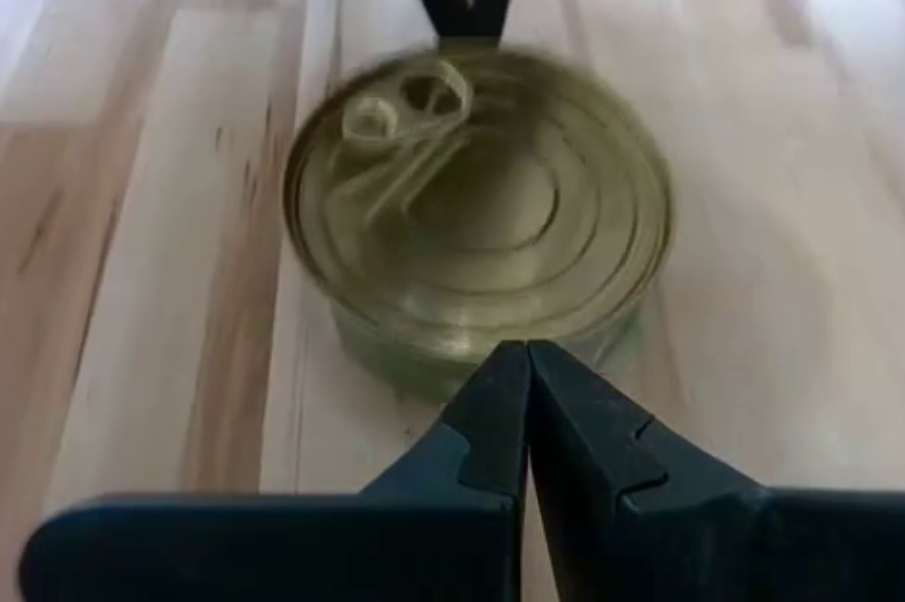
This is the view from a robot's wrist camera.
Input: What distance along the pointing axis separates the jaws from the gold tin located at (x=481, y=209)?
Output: The axial distance from the jaws to the gold tin located at (x=481, y=209) is 5.3 cm.
